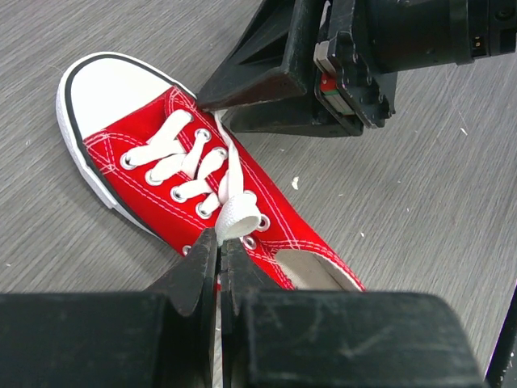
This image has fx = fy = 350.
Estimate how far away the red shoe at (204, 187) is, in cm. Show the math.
Actual size ≈ 7.2 cm
Opposite edges: (153, 233), (246, 152)
Size in the image = √((246 - 153)² + (233 - 152)²) = 123 px
Depth = focal length · actual size / size in the image = 350 · 7.2 / 123 = 20.5 cm
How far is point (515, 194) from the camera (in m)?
0.31
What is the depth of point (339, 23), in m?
0.15
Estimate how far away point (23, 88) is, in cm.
23.4
